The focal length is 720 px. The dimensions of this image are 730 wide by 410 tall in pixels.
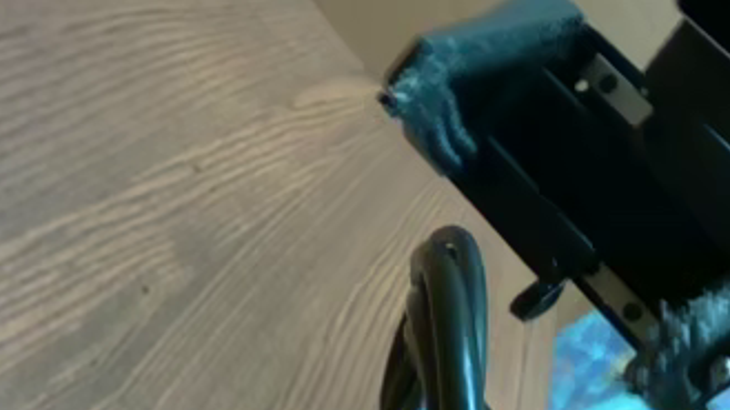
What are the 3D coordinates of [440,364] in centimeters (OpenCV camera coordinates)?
(0.9, 1.9, 8.4)

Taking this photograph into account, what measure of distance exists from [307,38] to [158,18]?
25.1cm

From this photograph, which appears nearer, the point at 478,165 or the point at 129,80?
the point at 478,165

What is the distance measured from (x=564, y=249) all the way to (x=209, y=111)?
445 millimetres

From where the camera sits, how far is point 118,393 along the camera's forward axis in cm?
38.6

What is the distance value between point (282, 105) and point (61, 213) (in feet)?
1.046

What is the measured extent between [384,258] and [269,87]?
198 millimetres

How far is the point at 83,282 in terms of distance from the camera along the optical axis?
1.354 ft

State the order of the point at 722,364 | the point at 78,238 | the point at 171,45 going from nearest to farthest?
1. the point at 722,364
2. the point at 78,238
3. the point at 171,45

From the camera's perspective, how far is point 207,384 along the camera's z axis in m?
0.432

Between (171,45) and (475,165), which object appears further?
(171,45)

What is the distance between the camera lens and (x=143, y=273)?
0.450 metres

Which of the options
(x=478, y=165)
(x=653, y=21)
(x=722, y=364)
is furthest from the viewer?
(x=653, y=21)

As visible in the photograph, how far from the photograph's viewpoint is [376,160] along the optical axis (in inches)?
31.77

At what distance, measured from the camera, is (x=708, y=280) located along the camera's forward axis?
0.209 m

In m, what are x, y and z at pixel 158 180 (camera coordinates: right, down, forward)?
(-0.136, -0.016, 0.513)

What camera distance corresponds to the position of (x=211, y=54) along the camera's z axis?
0.673 meters

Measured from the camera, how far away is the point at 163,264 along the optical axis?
467 mm

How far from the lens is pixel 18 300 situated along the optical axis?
0.378 m

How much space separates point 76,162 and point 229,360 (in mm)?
151

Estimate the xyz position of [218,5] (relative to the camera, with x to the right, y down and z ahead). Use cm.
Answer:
(-13.9, -19.3, 73.8)

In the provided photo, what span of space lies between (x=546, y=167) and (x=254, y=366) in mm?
295

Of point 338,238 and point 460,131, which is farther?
point 338,238
